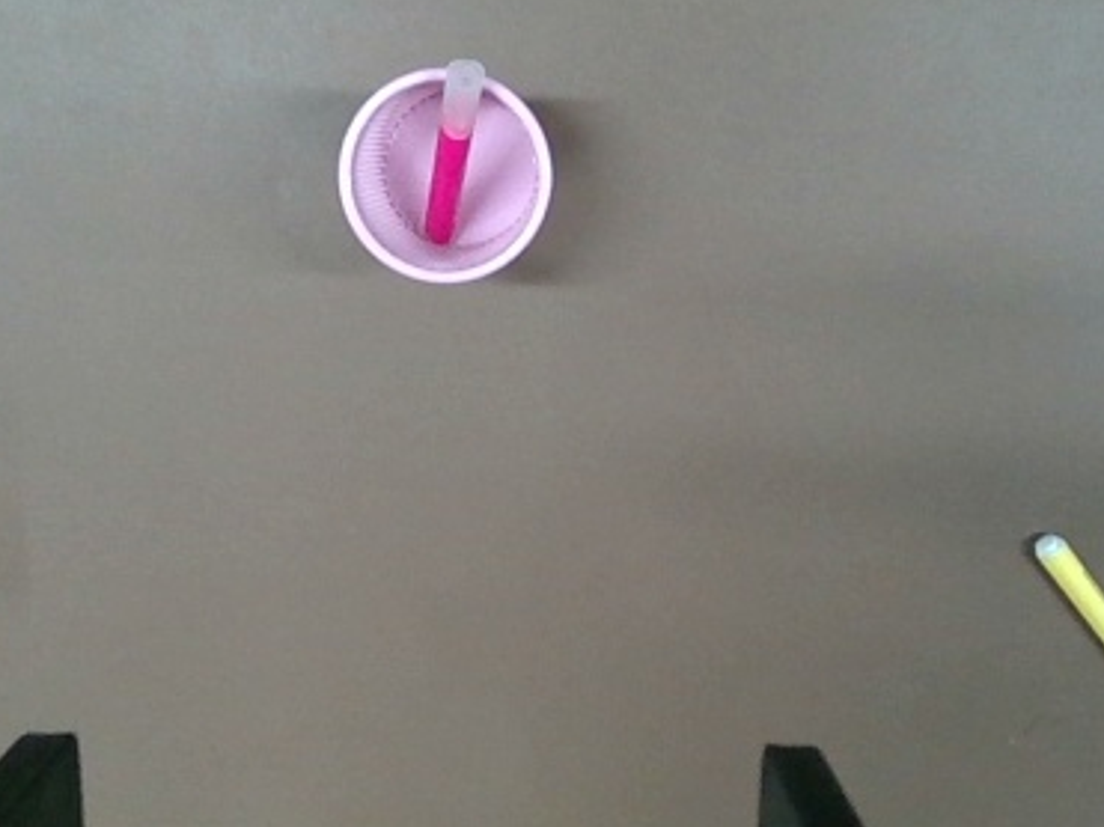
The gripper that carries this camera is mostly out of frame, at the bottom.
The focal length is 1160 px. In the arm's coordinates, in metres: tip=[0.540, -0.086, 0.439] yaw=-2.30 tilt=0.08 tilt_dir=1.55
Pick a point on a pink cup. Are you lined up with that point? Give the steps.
Pink cup: at (388, 147)
Going straight down, the gripper lands at: (526, 376)
Gap right in the picture ≈ -0.062 m
Gap up in the picture ≈ 0.115 m
Picture right, in the arm's axes = (cos(yaw), sin(yaw)) = (cos(-2.30), sin(-2.30)) = (-0.666, -0.746)
Picture up, in the arm's axes = (-sin(yaw), cos(yaw)) = (0.746, -0.666)
Move = gap right × picture right + gap up × picture up = -0.062 × (-0.666, -0.746) + 0.115 × (0.746, -0.666) = (0.127, -0.030) m
New position = tip + move = (0.540, -0.086) + (0.127, -0.030) = (0.667, -0.116) m
Length of the move = √(0.127² + (-0.030)²) = 0.130 m
Lined up (within 0.02 m)? 0.130 ≥ 0.02, so no
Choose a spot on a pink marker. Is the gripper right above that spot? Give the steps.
Pink marker: at (462, 78)
Going straight down, the gripper lands at: (526, 376)
Gap right in the picture ≈ -0.020 m
Gap up in the picture ≈ 0.138 m
Picture right, in the arm's axes = (cos(yaw), sin(yaw)) = (cos(-2.30), sin(-2.30)) = (-0.666, -0.746)
Picture up, in the arm's axes = (-sin(yaw), cos(yaw)) = (0.746, -0.666)
Move = gap right × picture right + gap up × picture up = -0.020 × (-0.666, -0.746) + 0.138 × (0.746, -0.666) = (0.116, -0.077) m
New position = tip + move = (0.540, -0.086) + (0.116, -0.077) = (0.656, -0.163) m
Length of the move = √(0.116² + (-0.077)²) = 0.139 m
Lined up (within 0.02 m)? 0.139 ≥ 0.02, so no
